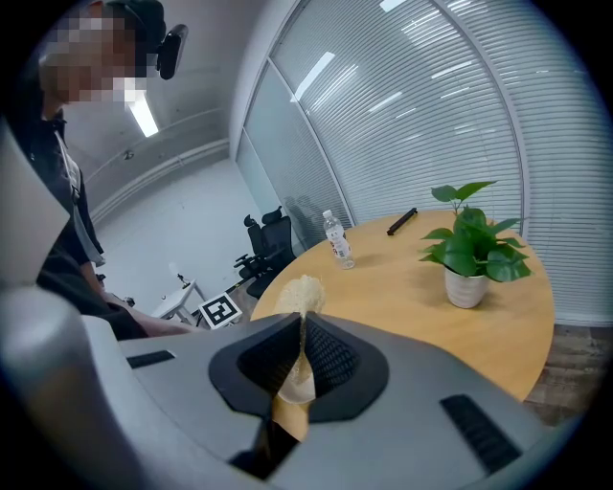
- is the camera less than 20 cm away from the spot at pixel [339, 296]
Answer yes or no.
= no
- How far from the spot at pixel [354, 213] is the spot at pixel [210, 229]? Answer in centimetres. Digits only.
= 264.9
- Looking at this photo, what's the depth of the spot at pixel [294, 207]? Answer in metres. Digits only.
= 1.768
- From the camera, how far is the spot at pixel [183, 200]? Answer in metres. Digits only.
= 2.273
